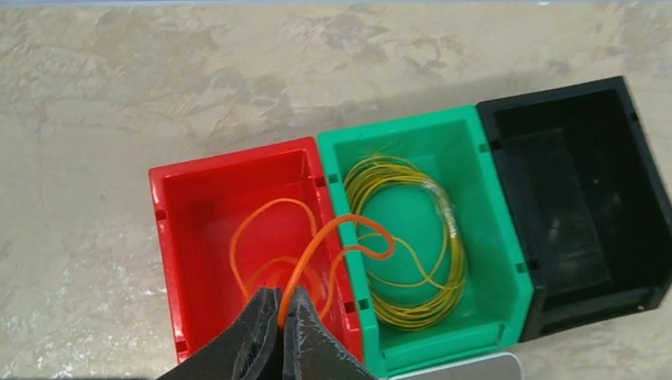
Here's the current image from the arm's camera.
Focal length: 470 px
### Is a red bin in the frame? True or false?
True.

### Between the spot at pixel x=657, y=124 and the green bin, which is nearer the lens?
The green bin.

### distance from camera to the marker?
Not visible.

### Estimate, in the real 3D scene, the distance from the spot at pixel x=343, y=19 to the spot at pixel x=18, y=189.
32.9 centimetres.

